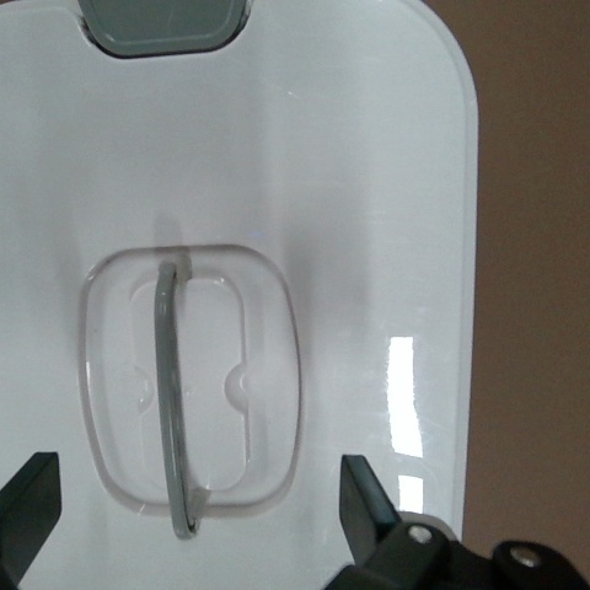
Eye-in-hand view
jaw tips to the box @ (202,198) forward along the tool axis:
3.3 centimetres
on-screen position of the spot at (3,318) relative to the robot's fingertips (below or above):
above
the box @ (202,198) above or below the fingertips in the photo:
above
